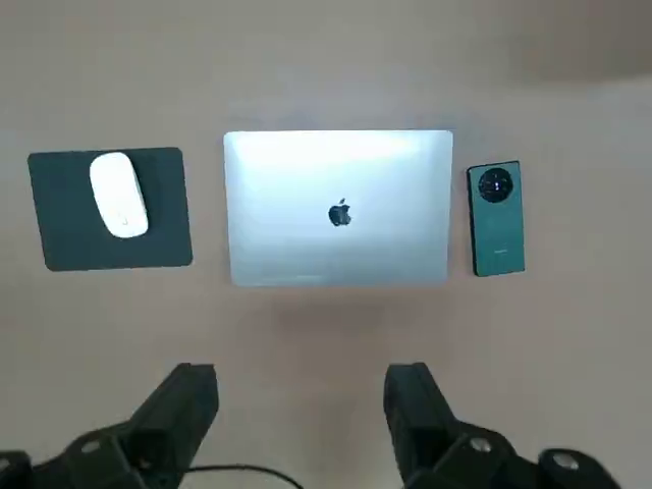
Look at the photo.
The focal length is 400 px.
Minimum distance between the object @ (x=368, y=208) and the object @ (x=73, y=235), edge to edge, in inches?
2.2 in
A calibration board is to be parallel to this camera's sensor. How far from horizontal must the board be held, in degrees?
10°
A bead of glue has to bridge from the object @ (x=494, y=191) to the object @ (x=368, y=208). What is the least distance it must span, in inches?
0.9 in
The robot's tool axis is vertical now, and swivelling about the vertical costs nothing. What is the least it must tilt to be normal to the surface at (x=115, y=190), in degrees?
5°
